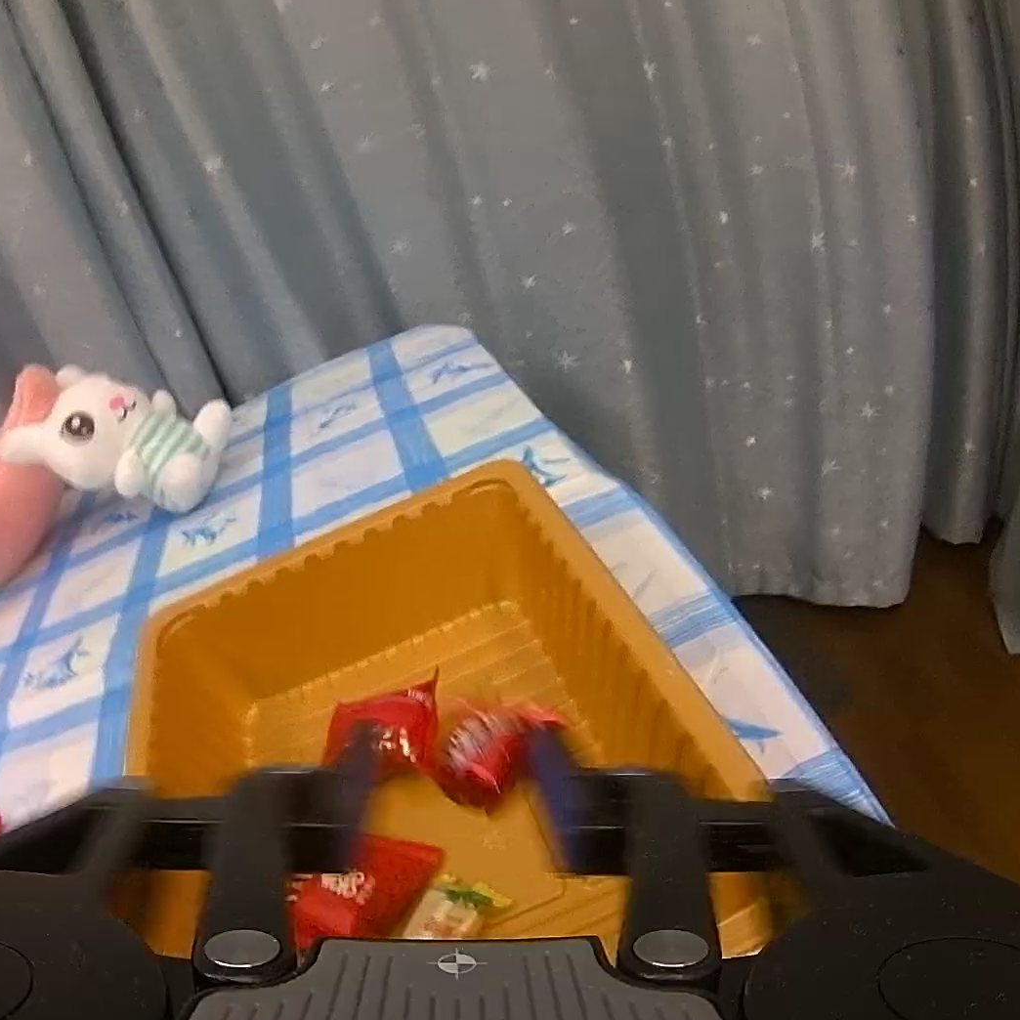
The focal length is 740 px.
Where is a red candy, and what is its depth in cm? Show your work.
Location: (405, 717)
Edges: (372, 696), (396, 774)
Apparent size = sqrt((396 - 372)^2 + (774 - 696)^2) = 82 px
True size: about 3.5 cm
Depth = focal length * true size / apparent size = 740 * 3.5 / 82 = 31.6 cm
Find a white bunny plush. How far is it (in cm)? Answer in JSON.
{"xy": [117, 435], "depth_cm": 54.2}
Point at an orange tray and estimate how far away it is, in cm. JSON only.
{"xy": [476, 580], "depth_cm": 37.5}
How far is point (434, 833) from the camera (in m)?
0.284
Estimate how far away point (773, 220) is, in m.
0.839
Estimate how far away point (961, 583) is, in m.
1.139
